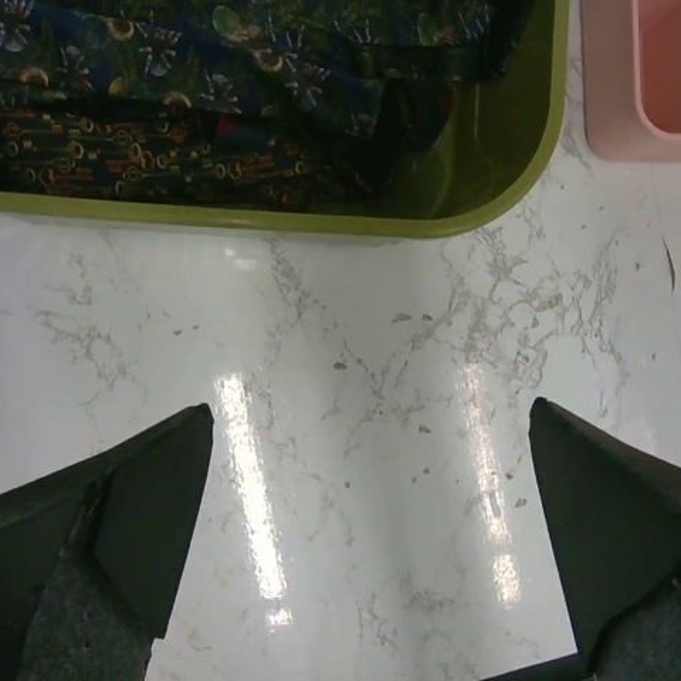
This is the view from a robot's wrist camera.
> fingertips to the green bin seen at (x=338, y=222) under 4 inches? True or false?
false
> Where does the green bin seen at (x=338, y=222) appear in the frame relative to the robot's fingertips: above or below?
above
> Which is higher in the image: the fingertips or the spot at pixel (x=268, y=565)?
the fingertips
